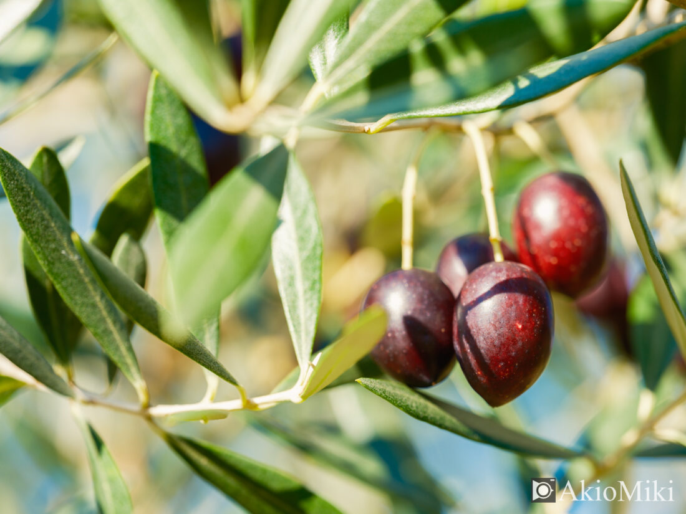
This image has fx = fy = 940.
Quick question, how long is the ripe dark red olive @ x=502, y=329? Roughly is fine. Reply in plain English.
A ruler laid along the ripe dark red olive @ x=502, y=329 would read about 0.02m.

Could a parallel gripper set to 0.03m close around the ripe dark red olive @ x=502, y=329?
yes

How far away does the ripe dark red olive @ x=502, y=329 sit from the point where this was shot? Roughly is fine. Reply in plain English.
The camera depth at the ripe dark red olive @ x=502, y=329 is 0.14m.

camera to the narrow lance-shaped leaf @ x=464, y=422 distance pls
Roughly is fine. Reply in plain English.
The camera is separated from the narrow lance-shaped leaf @ x=464, y=422 by 0.15m.

